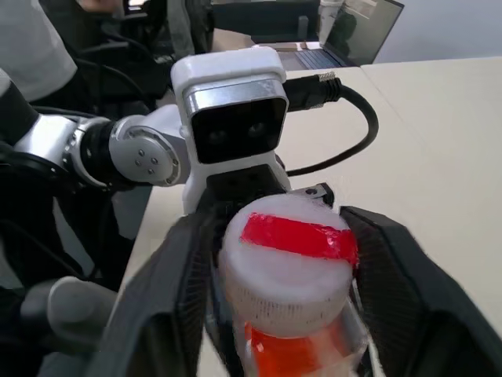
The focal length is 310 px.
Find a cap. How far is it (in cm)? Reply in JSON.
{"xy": [285, 250], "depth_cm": 8.5}
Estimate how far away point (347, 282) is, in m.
0.082
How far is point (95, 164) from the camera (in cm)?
26.8
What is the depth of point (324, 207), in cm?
9.5
